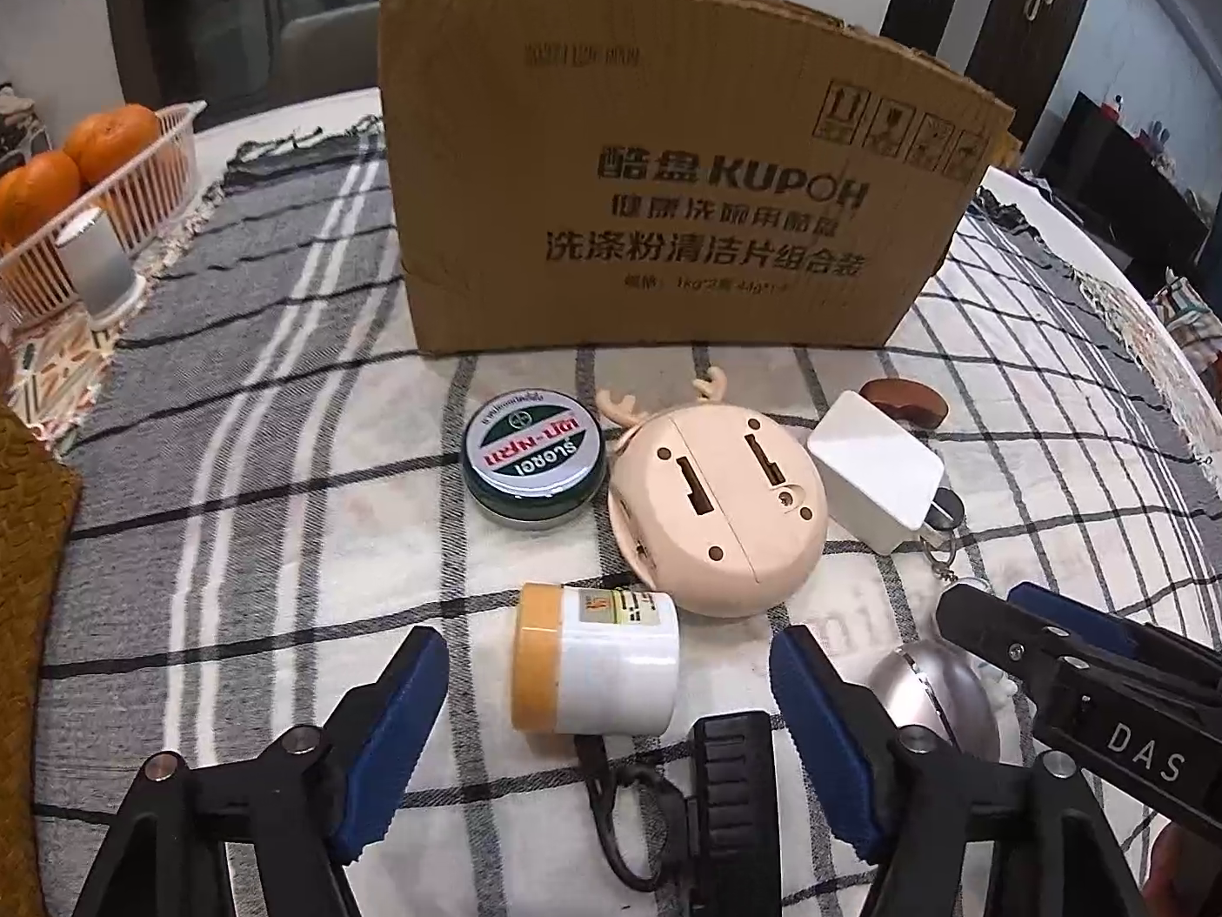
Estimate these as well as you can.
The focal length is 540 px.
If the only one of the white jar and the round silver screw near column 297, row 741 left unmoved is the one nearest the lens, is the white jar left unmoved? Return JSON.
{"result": "no"}
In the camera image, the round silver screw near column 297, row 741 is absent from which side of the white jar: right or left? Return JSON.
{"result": "right"}
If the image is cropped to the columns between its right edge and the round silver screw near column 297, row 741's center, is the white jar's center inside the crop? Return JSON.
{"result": "yes"}
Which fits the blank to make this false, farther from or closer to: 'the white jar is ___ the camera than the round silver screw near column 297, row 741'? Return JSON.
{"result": "closer to"}
